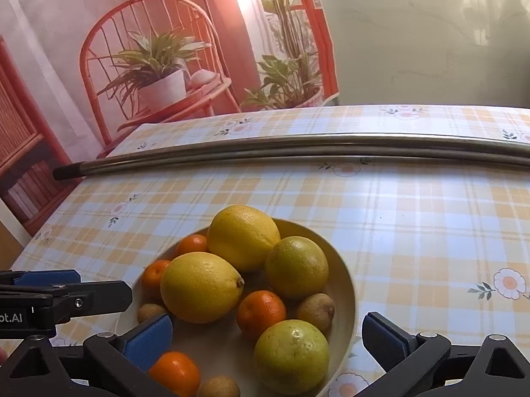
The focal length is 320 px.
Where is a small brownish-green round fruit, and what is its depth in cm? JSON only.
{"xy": [219, 388], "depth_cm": 18.5}
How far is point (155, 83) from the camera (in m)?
0.742
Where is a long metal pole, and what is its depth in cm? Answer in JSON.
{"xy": [366, 145], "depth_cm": 34.2}
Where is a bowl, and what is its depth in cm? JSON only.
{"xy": [217, 346], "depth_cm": 23.4}
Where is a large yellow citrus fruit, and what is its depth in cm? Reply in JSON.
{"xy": [202, 287], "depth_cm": 21.8}
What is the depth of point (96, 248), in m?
0.378
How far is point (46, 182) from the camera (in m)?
0.654
